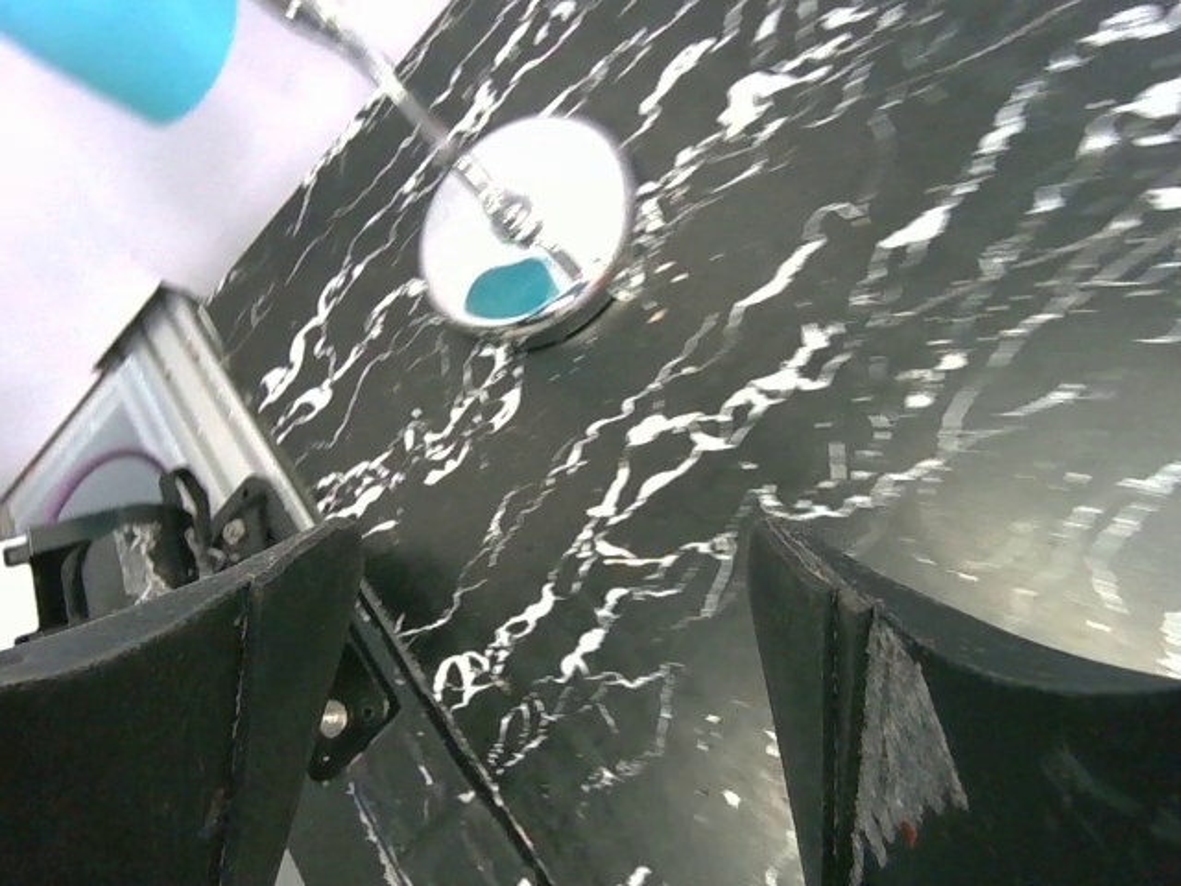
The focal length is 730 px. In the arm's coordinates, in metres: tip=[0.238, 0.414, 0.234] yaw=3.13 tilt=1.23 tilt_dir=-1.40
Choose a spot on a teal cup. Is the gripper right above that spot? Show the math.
Teal cup: pixel (154, 56)
Spot straight below the gripper: (773, 610)
Gap right in the picture ≈ -0.201 m
Gap up in the picture ≈ 0.226 m
Picture right, in the arm's axes = (cos(yaw), sin(yaw)) = (cos(3.13), sin(3.13)) = (-1.000, 0.012)
Picture up, in the arm's axes = (-sin(yaw), cos(yaw)) = (-0.012, -1.000)
Move = gap right × picture right + gap up × picture up = -0.201 × (-1.000, 0.012) + 0.226 × (-0.012, -1.000) = (0.198, -0.228) m
Target = tip + move = (0.238, 0.414) + (0.198, -0.228) = (0.436, 0.186) m
Distance to move = √(0.198² + (-0.228)²) = 0.302 m
Lined up (within 0.02 m)? 0.302 ≥ 0.02, so no
